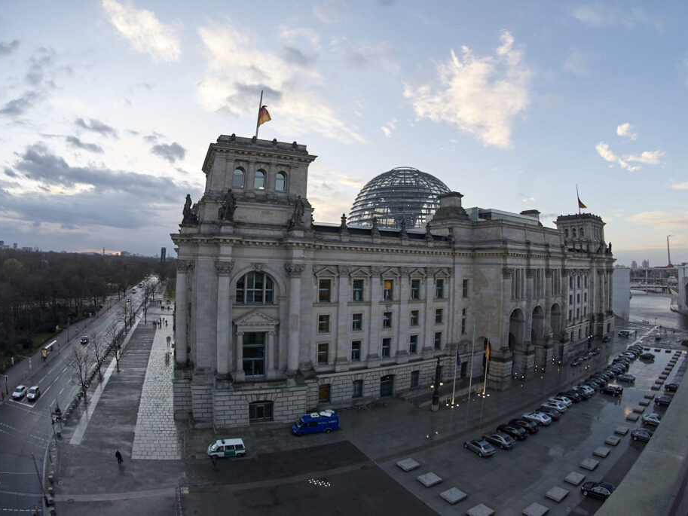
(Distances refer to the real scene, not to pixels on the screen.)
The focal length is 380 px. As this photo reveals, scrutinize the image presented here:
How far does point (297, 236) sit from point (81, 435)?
26.8m

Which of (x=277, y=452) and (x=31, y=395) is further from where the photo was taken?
(x=31, y=395)

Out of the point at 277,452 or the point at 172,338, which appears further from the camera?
the point at 172,338

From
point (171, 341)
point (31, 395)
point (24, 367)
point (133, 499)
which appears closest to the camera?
point (133, 499)

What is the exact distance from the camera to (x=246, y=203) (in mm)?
36259

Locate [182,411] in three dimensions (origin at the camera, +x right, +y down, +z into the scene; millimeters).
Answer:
(-16002, 15247, 37137)

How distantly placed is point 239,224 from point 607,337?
8239 cm

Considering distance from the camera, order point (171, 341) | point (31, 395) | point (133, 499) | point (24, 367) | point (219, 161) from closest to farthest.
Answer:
point (133, 499), point (219, 161), point (31, 395), point (24, 367), point (171, 341)

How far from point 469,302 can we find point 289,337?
91.4 ft

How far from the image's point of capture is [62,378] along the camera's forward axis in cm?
5115

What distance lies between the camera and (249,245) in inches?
1407

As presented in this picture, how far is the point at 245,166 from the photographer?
123ft

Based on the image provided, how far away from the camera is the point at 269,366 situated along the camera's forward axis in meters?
36.6

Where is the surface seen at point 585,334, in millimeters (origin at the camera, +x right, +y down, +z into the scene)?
(50431, 15868, 78842)

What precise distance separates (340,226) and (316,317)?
10619 millimetres

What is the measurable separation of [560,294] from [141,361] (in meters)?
69.3

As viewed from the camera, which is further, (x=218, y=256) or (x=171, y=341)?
(x=171, y=341)

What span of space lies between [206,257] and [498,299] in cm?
3707

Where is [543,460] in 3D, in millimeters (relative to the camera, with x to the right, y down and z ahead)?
(16524, 16778, 31263)

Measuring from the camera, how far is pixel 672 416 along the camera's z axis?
757 centimetres

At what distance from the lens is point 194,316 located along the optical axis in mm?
36275

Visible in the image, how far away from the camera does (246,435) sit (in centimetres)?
3358

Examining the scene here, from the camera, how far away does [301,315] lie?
124 ft
